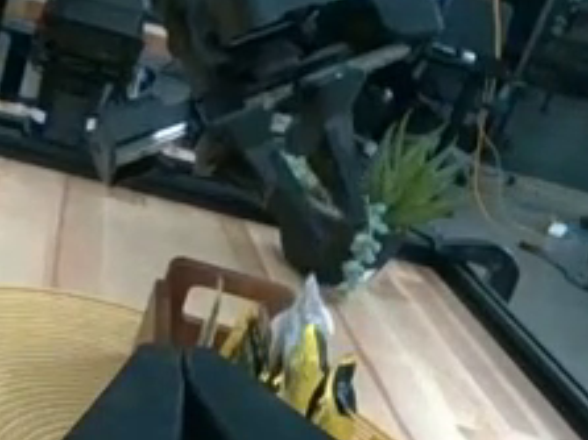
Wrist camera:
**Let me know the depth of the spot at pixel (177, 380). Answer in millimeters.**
The spot at pixel (177, 380) sits about 92mm away.

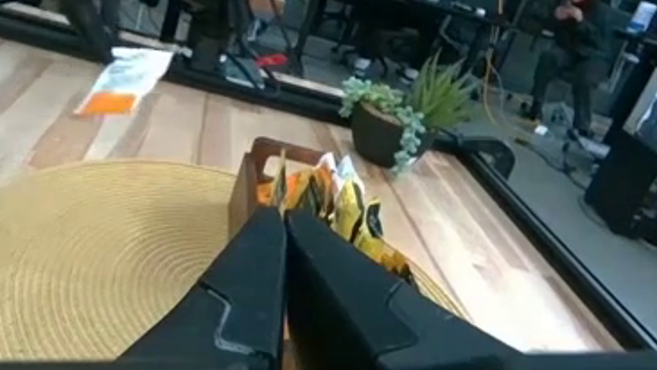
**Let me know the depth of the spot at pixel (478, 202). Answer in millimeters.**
The spot at pixel (478, 202) sits about 685mm away.

